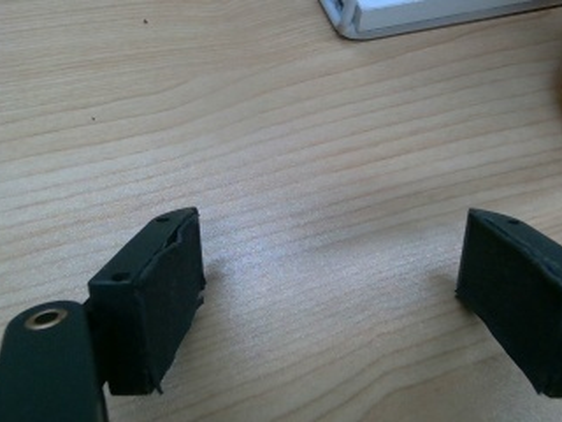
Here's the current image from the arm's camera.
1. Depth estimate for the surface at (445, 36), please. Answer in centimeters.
Estimated at 15.4 cm.
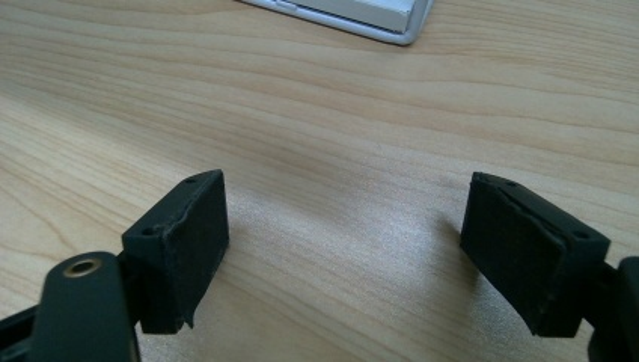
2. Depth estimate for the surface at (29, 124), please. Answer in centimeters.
Estimated at 12.4 cm.
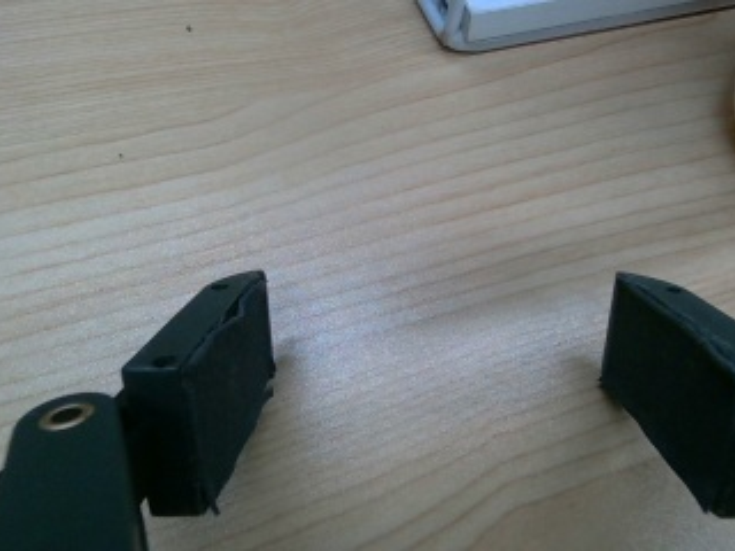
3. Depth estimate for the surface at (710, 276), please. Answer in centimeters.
Estimated at 11.4 cm.
